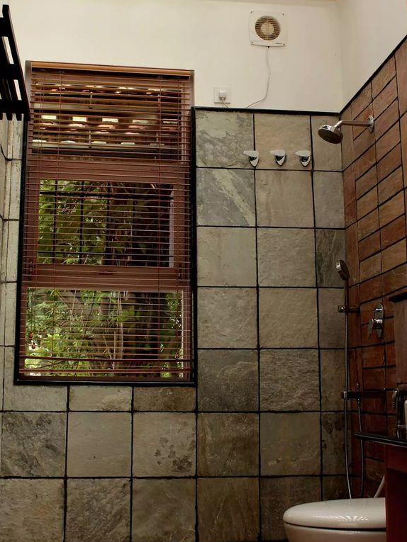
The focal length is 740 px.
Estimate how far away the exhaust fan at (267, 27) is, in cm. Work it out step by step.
Opposite edges: (249, 29), (284, 29)
Real size: about 18.2 cm
Size in pixels = 284 - 249 = 35 px
Depth = focal length * real size / size in pixels = 740 * 18.2 / 35 = 384.8 cm
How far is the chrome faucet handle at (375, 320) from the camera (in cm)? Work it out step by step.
Opposite edges: (381, 303), (377, 338)
Real size: about 14.3 cm
Size in pixels = sqrt((381 - 377)^2 + (338 - 303)^2) = 35 px
Depth = focal length * real size / size in pixels = 740 * 14.3 / 35 = 302.3 cm
